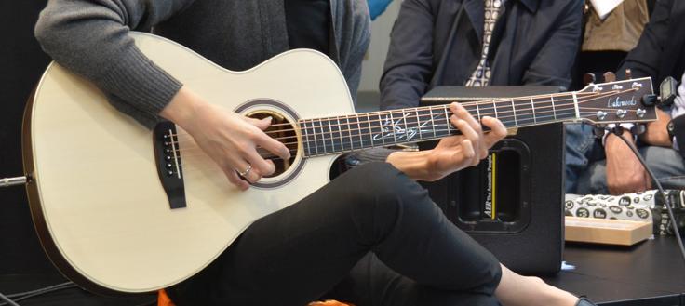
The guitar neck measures 5 centimeters across.
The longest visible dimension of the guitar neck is 46 centimeters.
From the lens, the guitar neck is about 200 centimeters away.
